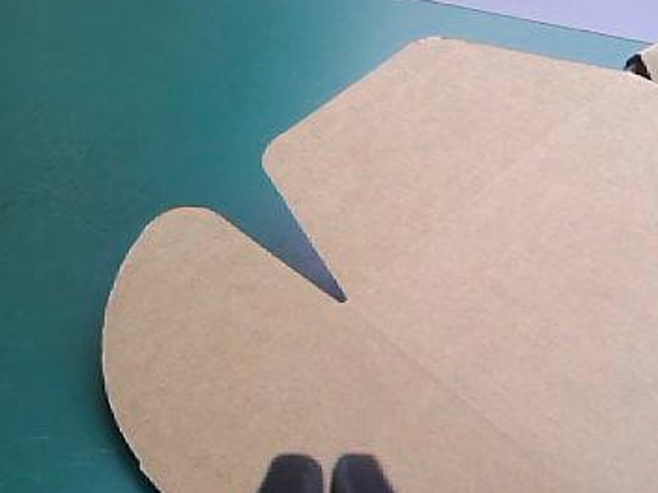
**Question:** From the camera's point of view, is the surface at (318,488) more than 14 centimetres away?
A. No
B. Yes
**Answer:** A

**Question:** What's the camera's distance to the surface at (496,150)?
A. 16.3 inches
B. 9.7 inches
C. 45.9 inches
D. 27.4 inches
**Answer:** A

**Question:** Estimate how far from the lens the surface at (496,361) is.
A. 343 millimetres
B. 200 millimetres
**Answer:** A

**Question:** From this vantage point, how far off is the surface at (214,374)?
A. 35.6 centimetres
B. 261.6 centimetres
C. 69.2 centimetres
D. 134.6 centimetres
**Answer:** A

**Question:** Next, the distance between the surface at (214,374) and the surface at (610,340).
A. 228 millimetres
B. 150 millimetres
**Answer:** B

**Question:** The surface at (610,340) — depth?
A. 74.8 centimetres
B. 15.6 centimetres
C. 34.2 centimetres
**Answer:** C

